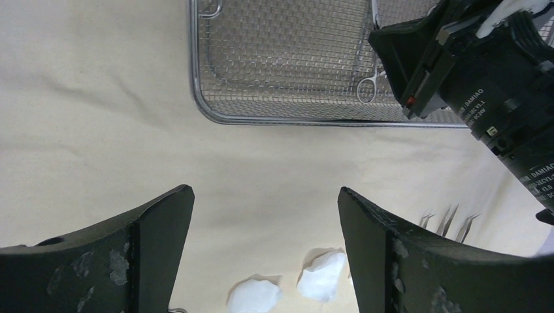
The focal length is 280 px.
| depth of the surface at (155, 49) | 222 millimetres |
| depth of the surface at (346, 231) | 132 millimetres |
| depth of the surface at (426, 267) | 62 millimetres |
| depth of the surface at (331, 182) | 335 millimetres |
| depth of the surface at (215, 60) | 241 millimetres |
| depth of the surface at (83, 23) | 200 millimetres |
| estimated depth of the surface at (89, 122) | 225 millimetres |
